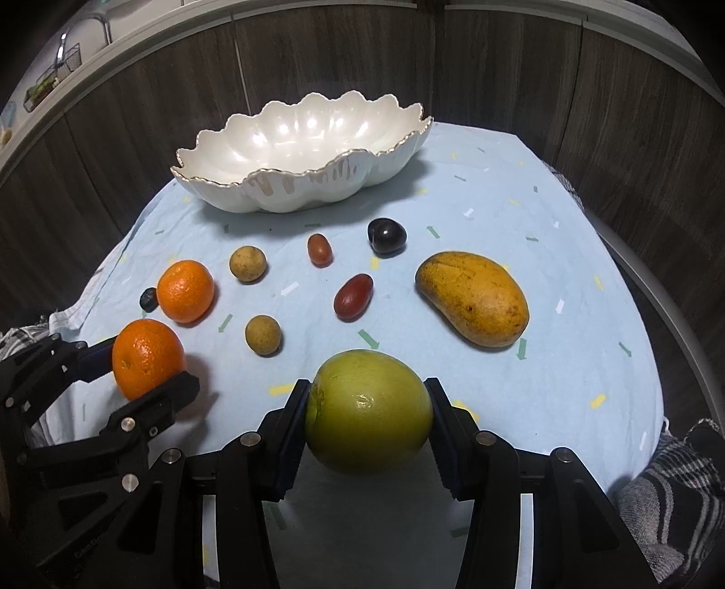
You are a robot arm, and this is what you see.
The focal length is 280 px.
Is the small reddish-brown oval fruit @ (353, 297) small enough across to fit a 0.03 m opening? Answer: yes
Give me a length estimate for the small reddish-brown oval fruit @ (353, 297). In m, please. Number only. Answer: 0.033
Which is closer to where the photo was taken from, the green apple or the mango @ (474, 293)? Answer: green apple
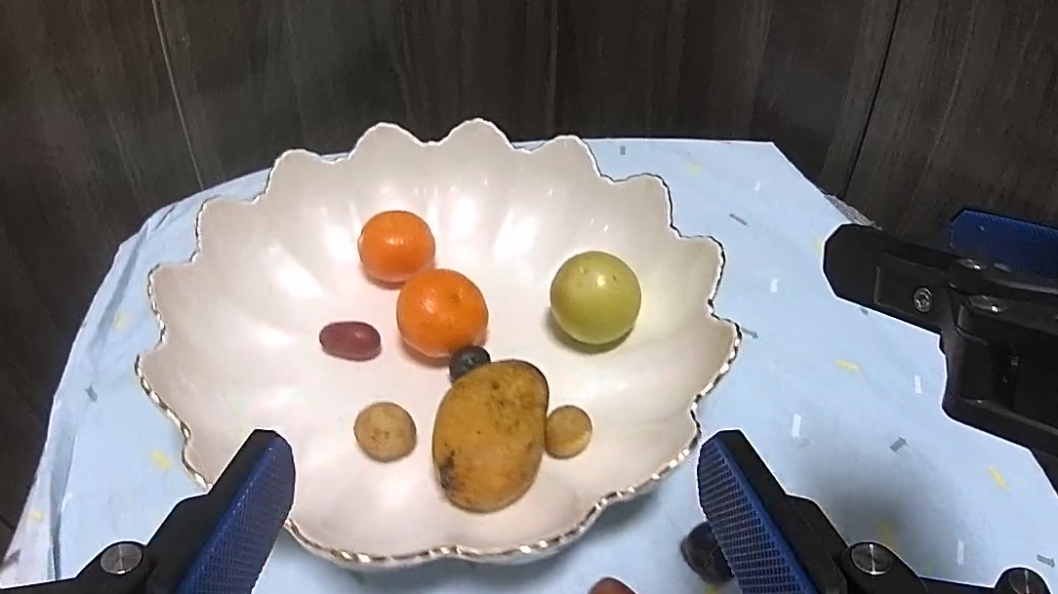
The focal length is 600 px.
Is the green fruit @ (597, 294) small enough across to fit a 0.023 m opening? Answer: no
